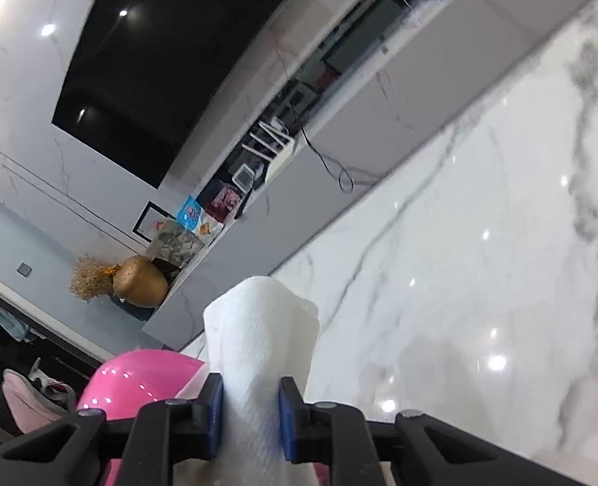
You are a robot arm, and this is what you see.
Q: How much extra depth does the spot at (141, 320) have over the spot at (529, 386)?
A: 2.37 m.
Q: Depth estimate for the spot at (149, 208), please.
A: 2.12 m.
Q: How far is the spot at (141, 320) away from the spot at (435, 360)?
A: 2.62 m.
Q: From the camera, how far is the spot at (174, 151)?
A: 1.75 m.
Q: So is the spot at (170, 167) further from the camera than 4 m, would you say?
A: No.
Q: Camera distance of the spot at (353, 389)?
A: 0.26 m.
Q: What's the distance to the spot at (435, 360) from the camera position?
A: 0.21 m.
